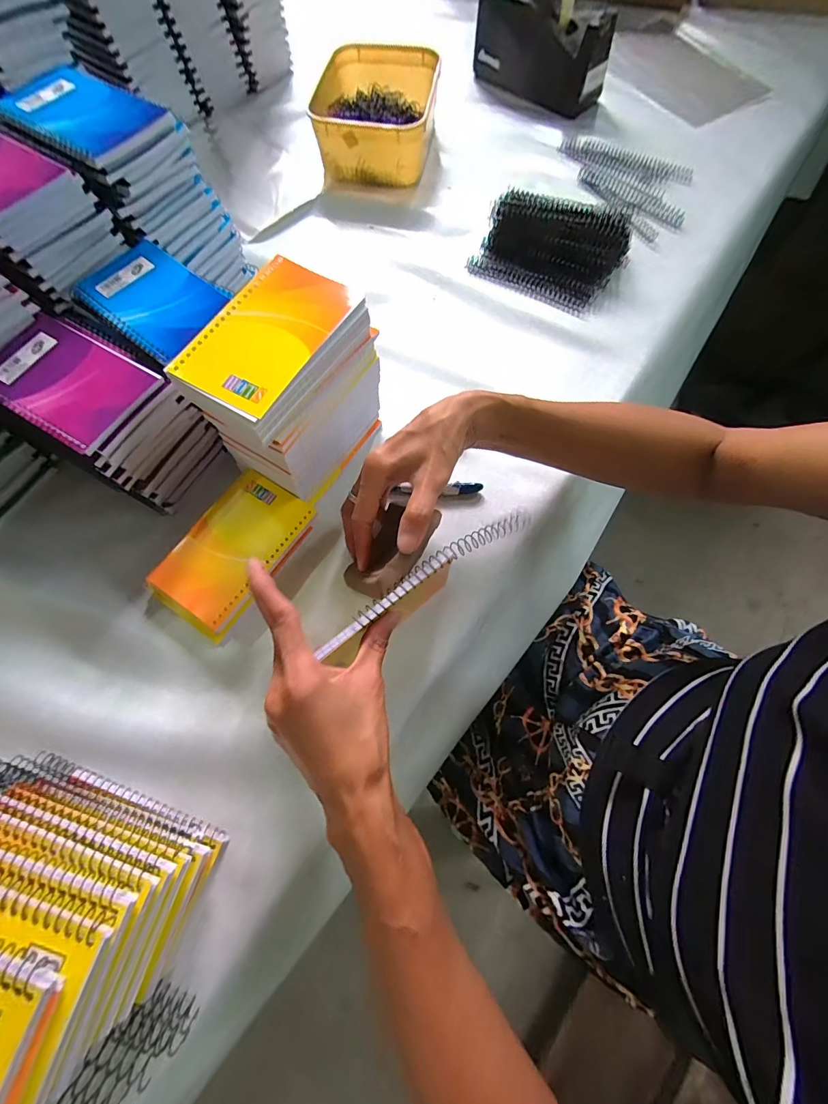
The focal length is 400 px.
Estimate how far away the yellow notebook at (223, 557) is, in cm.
36.1
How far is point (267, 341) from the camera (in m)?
0.284
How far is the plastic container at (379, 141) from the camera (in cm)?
57.2
